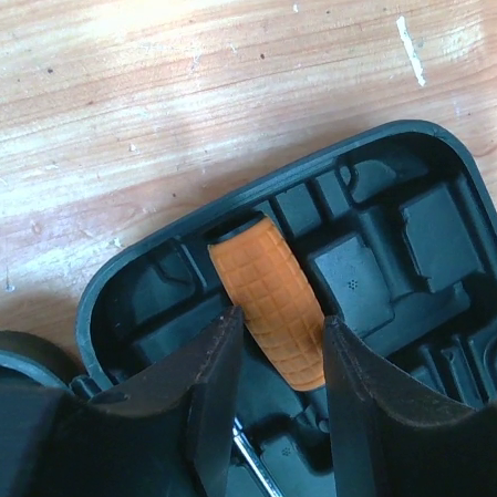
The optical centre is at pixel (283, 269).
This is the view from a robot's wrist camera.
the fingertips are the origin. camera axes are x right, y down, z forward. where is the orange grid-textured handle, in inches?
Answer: [-0.2, -0.6, -0.3]
